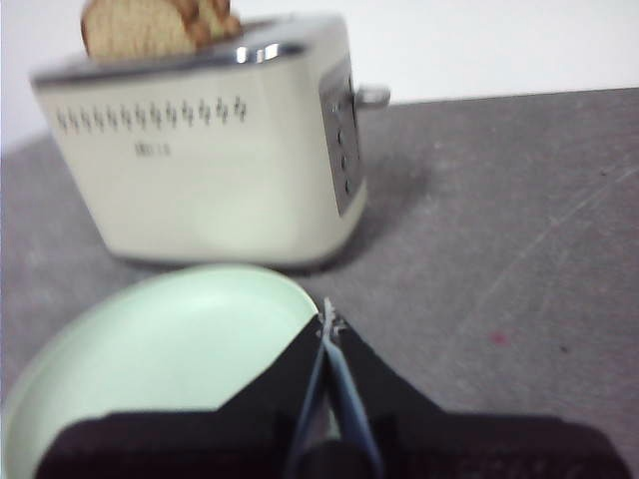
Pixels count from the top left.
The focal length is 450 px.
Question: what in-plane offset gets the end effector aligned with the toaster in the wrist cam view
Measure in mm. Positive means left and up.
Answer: (79, 12)

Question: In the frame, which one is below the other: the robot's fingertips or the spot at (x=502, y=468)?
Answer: the spot at (x=502, y=468)

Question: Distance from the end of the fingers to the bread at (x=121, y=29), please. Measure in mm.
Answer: 329

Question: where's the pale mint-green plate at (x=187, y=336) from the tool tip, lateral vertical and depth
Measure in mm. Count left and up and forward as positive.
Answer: (104, -117, 171)

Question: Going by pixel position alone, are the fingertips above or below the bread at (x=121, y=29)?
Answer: below

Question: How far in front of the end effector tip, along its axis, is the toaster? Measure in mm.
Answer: 205

